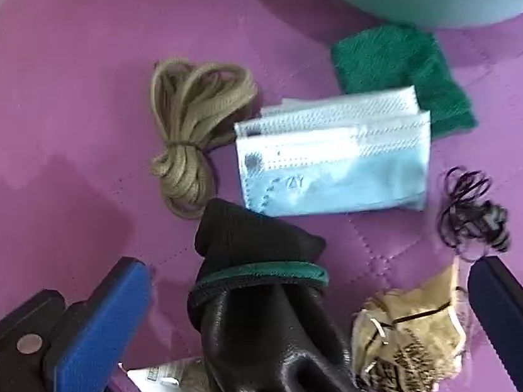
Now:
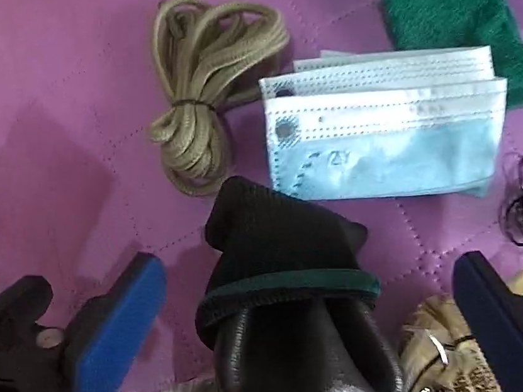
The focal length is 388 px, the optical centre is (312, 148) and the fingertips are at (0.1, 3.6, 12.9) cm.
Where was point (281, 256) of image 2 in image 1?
[250, 254]
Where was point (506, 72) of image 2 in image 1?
[433, 106]
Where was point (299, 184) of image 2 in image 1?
[265, 204]
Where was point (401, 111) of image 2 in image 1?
[343, 144]
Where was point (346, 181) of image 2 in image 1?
[301, 200]
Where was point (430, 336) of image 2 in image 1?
[368, 316]
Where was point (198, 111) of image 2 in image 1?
[188, 151]
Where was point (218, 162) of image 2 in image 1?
[204, 189]
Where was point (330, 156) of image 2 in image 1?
[288, 181]
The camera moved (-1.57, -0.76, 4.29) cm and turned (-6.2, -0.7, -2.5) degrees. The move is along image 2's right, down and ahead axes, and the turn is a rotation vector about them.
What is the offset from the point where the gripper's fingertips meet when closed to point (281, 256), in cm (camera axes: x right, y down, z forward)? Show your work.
In image 1: (250, 254)
Lens distortion: small
Corrected for the turn = (250, 254) rotated by (6.2, 0.7, 2.5) degrees = (253, 207)
Disparity in y = 207 - 256 = -49 px
Pixels from centre = 207 - 148 = 59 px
Depth = (focal length * move down - pixels from centre * move ahead) / disparity = (388 * (-0.76) - 59 * 4.29) / (-49) = (-294.88 - 253.11) / (-49) = -547.99 / (-49) = 11.2 cm
Right of the camera = (x - centre x) * depth / focal length = (281 - 312) * 11.2 / 388 = -0.9 cm
Down from the camera = (y - centre y) * depth / focal length = (256 - 148) * 11.2 / 388 = 3.1 cm
Offset = (right, down, depth) - fingertips = (-0.9, 3.1, 11.2) - (0.1, 3.6, 12.9) = (-1.0, -0.5, -1.7) cm
Between the fingers? yes
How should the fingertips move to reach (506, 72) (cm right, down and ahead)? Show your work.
In image 1: (433, 106)
Lens distortion: too large to triangulate
Depth by eye: about 15.1 cm
Right of the camera: about 8.4 cm
Down from the camera: about -3.3 cm
Offset = (right, down, depth) - fingertips = (8.4, -3.3, 15.1) - (0.1, 3.6, 12.9) = (8.3, -6.9, 2.2) cm
Between the fingers? no
